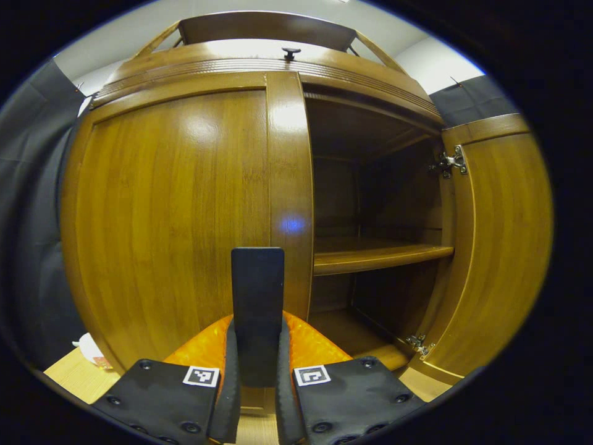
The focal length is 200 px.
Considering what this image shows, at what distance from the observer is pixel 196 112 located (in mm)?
149

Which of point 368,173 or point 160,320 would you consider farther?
point 368,173

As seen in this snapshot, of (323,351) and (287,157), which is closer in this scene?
(323,351)

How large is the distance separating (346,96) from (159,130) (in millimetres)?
225

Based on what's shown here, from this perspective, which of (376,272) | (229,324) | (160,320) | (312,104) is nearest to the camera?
(229,324)

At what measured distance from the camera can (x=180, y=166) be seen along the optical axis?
149mm

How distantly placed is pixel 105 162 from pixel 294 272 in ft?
0.785

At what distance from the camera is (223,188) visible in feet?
0.520

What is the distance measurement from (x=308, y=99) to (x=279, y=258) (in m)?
0.215

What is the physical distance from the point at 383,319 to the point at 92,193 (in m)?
0.607

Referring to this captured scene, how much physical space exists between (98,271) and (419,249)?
427 mm

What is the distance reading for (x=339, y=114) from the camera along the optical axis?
0.778 ft

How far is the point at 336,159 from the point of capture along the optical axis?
0.512 m

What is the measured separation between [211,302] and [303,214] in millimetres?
123

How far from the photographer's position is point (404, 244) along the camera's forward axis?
0.322 m

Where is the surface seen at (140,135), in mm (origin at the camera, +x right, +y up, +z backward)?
(-155, 107, -138)

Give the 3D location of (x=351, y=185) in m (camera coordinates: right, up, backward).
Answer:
(0.161, 0.118, -0.548)

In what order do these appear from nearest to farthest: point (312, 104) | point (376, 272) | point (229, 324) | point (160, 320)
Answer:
point (229, 324), point (160, 320), point (312, 104), point (376, 272)

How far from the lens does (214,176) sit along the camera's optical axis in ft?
0.514

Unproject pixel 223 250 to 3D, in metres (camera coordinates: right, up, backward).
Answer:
(-0.061, -0.028, -0.159)

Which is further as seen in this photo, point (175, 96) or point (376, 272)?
point (376, 272)

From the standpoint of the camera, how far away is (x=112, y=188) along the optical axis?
5.25 inches

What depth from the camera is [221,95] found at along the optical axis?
6.04 inches
